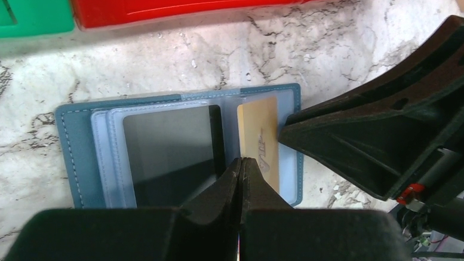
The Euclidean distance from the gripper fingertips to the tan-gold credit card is 1.5 inches.
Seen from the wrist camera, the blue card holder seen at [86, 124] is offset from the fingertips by 2.8 inches to the left.
